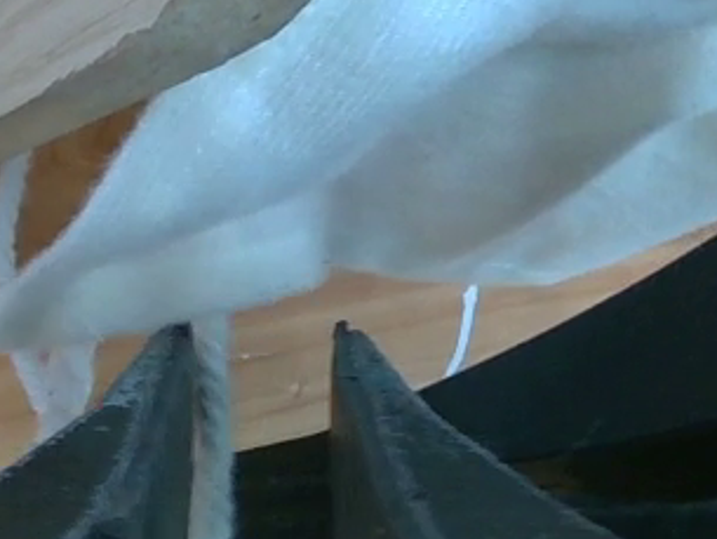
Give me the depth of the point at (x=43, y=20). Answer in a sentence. That's 10.3 centimeters.
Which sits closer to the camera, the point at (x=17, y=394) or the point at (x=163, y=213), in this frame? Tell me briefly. The point at (x=163, y=213), by the look of it.
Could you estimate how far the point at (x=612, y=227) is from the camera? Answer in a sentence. I'd say 20.8 centimeters.
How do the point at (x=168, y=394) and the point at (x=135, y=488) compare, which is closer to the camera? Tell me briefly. Looks like the point at (x=135, y=488).
